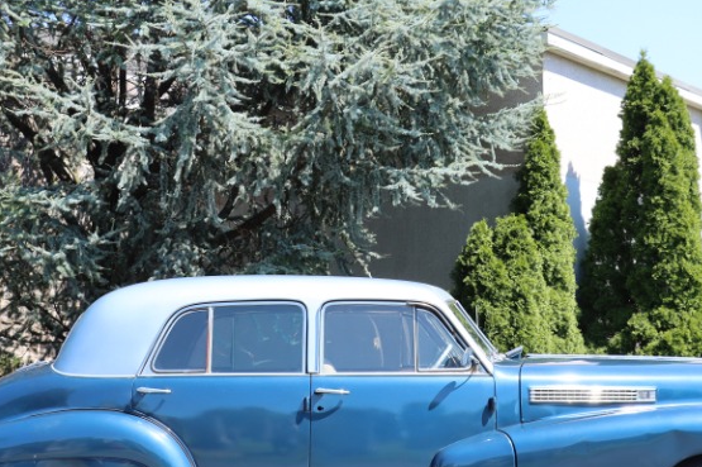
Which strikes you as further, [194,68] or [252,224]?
[252,224]

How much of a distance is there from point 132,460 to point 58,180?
6081 millimetres

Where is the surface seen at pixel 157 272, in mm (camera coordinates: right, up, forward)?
(-1848, -375, 10005)

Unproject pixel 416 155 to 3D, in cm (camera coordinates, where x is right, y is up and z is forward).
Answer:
(65, 78, 1043)

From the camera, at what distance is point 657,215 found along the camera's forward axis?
12682 millimetres

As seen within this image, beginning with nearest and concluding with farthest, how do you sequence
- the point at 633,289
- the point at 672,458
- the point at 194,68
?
the point at 672,458 < the point at 194,68 < the point at 633,289

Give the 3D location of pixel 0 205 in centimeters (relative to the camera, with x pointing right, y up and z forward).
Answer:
(-312, 25, 932)

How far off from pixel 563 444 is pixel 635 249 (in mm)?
7380

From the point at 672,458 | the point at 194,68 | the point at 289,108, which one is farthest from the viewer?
the point at 289,108

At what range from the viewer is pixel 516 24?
10198 millimetres

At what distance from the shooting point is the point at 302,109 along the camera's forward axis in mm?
10609

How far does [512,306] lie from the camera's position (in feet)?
39.1

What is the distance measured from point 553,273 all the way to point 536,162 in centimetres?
137

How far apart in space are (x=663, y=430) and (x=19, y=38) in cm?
708

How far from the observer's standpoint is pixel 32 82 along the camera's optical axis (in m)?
9.61

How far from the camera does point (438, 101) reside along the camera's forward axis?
1024 centimetres

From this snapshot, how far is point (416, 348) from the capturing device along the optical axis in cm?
616

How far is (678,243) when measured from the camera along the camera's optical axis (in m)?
12.6

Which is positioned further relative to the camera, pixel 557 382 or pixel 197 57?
pixel 197 57

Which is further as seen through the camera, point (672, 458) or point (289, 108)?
point (289, 108)

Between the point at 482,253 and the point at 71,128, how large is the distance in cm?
502

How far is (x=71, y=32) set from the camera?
1020 cm

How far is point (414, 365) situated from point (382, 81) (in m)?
3.92
